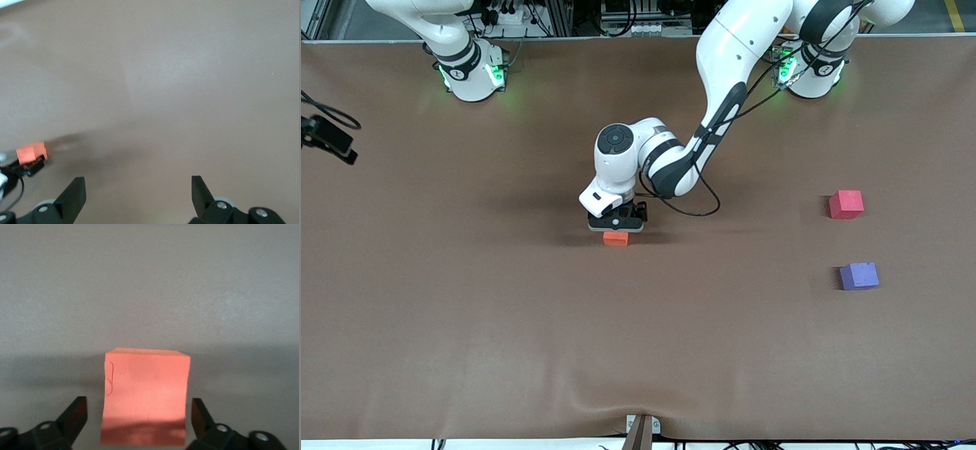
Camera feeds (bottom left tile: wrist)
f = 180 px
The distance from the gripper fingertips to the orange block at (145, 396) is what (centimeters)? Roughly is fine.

5 centimeters

